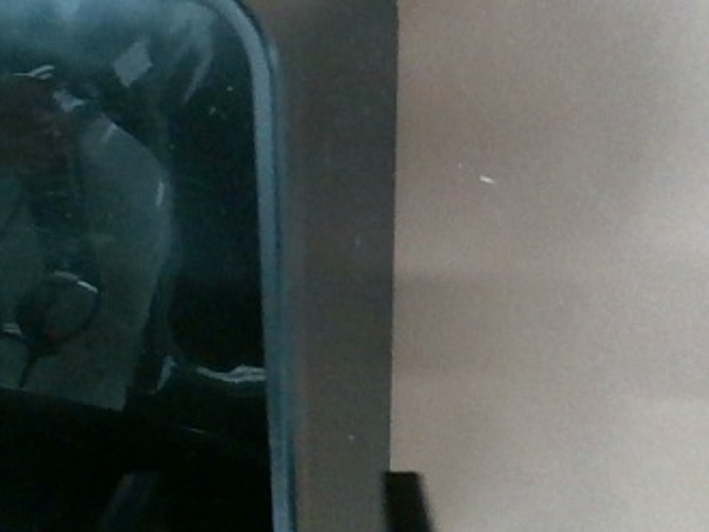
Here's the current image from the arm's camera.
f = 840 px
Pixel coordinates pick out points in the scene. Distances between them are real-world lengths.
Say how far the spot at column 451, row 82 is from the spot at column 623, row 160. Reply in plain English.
4.6 centimeters

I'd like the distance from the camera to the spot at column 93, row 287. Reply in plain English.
Approximately 26.0 centimeters.

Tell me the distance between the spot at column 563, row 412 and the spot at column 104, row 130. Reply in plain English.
15.1 centimeters

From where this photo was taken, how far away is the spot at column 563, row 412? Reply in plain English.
Roughly 23.5 centimeters from the viewpoint.

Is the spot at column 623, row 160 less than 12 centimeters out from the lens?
No.

